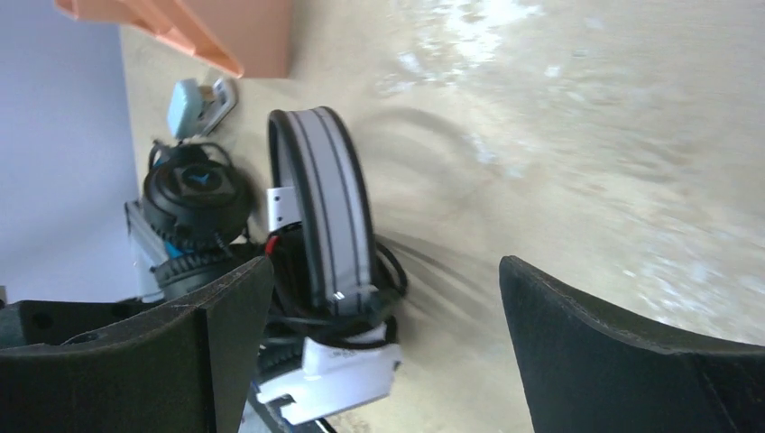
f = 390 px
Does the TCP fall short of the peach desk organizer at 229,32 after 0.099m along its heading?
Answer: Yes.
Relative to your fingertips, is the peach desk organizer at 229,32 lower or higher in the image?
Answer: Higher.
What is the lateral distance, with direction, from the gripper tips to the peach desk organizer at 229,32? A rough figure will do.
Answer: Left: 5in.
